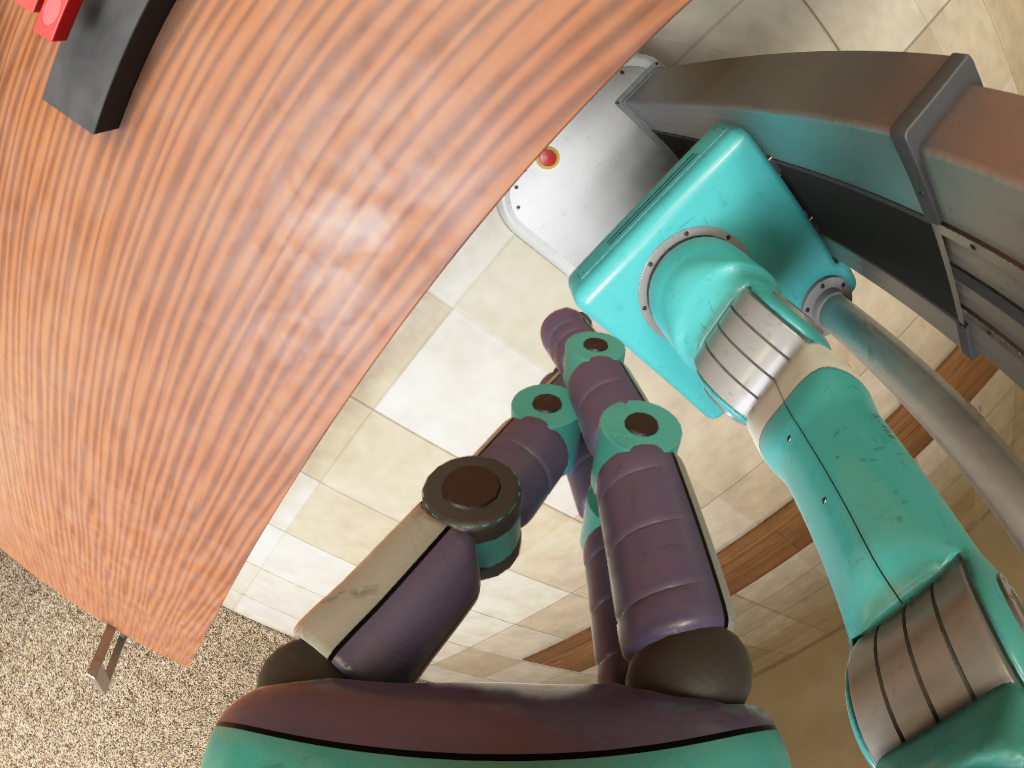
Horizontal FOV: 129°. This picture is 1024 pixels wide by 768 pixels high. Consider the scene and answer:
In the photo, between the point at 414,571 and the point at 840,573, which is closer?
the point at 414,571

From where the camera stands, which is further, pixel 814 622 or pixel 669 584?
pixel 814 622

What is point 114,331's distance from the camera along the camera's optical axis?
0.350 meters

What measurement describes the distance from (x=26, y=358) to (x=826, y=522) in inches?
32.97

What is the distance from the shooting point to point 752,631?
2.763m

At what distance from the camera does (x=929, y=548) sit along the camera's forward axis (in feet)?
0.428

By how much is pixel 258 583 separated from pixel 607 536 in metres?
2.696

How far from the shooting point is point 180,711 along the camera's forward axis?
1.609m

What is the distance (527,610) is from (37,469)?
2.242 m

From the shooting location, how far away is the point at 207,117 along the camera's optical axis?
255 mm

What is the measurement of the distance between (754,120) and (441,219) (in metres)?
0.326

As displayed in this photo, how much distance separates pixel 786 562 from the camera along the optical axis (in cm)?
217.8

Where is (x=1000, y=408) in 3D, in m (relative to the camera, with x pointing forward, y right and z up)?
(1.635, 3.032, -0.152)

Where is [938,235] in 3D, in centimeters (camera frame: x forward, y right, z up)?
(21.0, 30.6, 10.6)

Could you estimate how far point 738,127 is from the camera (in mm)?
390

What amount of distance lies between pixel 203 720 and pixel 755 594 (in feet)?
11.290

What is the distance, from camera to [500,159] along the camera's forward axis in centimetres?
29.7

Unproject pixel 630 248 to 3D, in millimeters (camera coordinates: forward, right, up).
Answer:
(464, 128, 146)

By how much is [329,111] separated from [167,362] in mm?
304

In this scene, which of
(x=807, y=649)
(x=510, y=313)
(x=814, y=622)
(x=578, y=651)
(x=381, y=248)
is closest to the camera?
(x=381, y=248)

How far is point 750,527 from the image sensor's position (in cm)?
192.0

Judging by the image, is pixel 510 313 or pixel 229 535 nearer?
pixel 229 535

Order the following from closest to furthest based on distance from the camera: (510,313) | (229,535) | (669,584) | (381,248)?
(669,584), (381,248), (229,535), (510,313)
